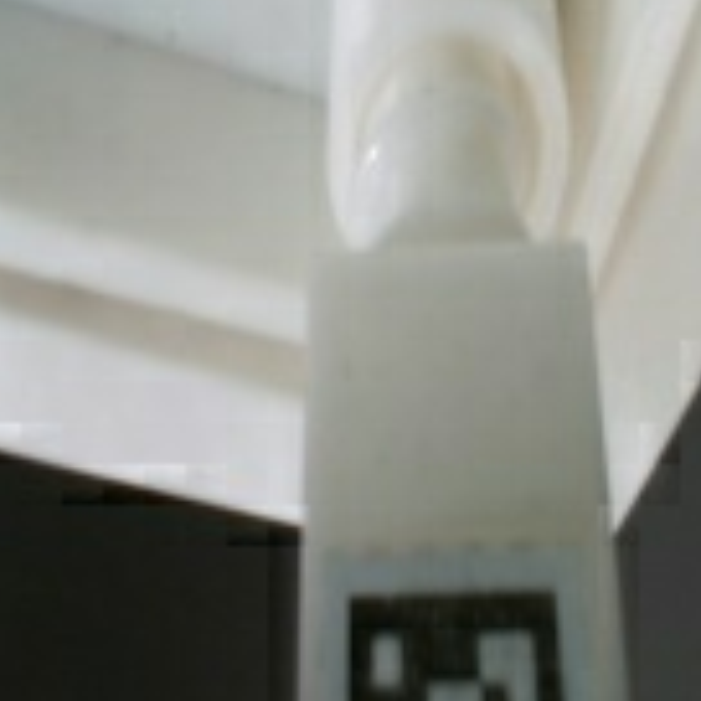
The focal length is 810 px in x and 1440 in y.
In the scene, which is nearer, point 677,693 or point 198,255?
point 198,255

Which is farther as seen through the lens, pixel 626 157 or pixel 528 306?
pixel 626 157

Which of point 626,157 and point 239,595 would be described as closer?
point 626,157

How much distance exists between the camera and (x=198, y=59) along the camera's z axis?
138 mm

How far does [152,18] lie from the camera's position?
13.5 centimetres

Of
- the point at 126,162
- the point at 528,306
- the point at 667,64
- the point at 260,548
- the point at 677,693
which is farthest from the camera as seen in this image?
the point at 677,693

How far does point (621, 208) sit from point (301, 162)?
51 millimetres

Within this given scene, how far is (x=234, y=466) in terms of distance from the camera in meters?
0.142

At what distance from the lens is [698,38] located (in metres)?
0.104

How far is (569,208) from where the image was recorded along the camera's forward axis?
0.398 ft

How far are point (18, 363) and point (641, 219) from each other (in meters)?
0.097

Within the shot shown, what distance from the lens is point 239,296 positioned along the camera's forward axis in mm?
125

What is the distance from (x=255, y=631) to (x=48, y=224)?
0.113 meters

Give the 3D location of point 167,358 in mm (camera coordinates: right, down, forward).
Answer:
(-29, 1, 131)

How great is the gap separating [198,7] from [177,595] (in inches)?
4.11

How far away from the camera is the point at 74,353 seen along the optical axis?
13.1 cm

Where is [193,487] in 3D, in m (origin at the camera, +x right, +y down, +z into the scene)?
(-0.028, 0.014, 0.145)

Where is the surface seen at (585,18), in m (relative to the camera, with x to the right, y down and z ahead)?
(0.035, -0.028, 0.120)

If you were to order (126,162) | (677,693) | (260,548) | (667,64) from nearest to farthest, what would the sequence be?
1. (667,64)
2. (126,162)
3. (260,548)
4. (677,693)

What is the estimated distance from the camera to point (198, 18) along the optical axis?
0.441 ft

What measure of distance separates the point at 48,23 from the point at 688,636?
179mm

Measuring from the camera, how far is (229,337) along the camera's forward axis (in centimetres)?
13.2

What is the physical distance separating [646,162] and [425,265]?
4.9cm
